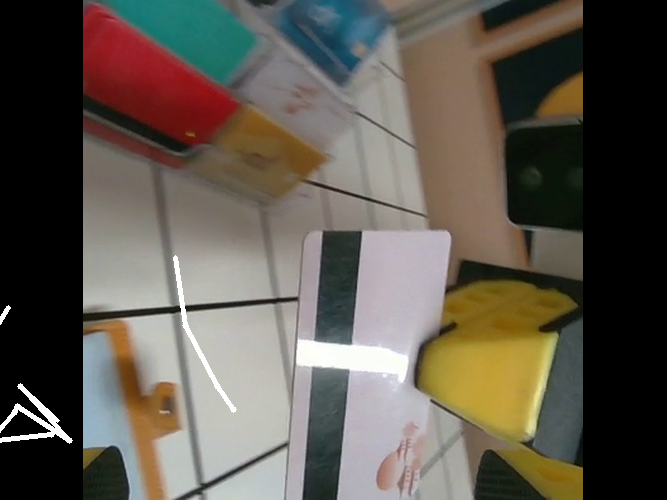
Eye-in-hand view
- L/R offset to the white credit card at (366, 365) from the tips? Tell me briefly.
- 1.8 cm to the right to line up with the white credit card at (366, 365).
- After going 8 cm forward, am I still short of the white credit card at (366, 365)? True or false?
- False.
